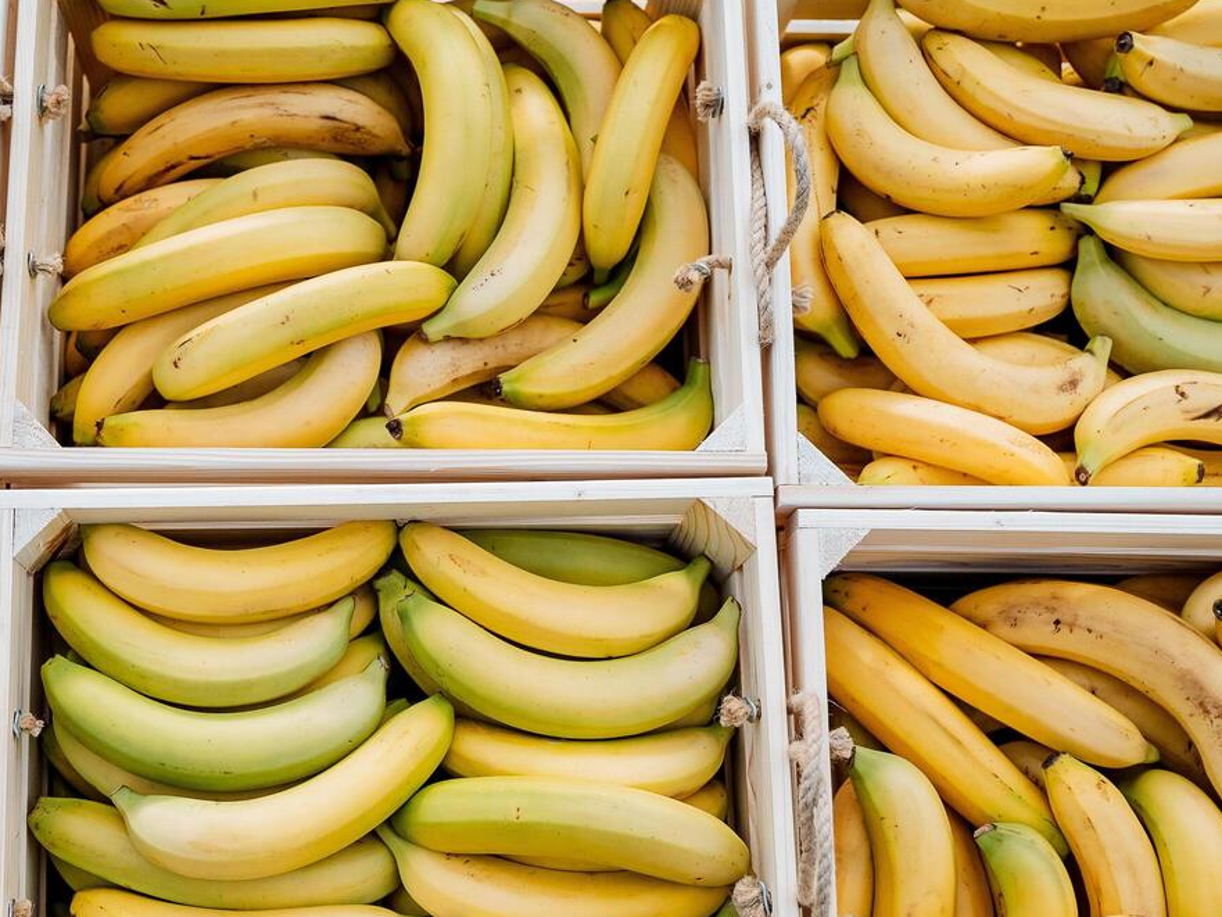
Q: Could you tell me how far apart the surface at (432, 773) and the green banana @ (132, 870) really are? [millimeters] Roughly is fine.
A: About 168 mm.
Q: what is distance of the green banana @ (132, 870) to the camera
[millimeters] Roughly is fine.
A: About 952 mm.
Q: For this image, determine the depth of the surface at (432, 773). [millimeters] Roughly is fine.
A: About 953 mm.
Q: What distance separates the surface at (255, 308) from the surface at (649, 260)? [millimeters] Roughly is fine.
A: About 236 mm.
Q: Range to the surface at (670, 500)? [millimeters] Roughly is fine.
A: About 974 mm.
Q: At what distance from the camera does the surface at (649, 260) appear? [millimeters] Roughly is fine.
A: About 1038 mm.
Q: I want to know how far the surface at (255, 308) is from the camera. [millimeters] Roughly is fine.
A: About 976 mm.
